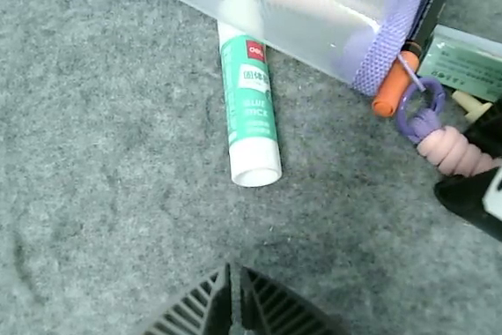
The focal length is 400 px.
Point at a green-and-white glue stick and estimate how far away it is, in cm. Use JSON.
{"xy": [251, 125], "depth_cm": 15.3}
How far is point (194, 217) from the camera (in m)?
0.163
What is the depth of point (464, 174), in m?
0.158
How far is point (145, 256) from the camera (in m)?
0.159
